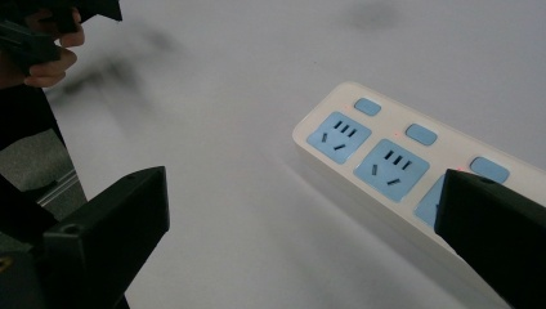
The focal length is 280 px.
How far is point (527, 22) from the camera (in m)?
0.236
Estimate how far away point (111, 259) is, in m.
0.060
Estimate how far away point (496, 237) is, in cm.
7.1
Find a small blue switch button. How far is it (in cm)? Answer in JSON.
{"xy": [484, 168], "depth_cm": 16.1}
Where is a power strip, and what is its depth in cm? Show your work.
Location: (384, 149)
Edge pixels: (393, 227), (442, 123)
Span in pixels = sqrt((442 - 393)^2 + (227 - 123)^2) = 115 px
Actual span ≈ 7.5 cm
Depth = focal length * actual span / span in pixels = 280 * 7.5 / 115 = 18.3 cm
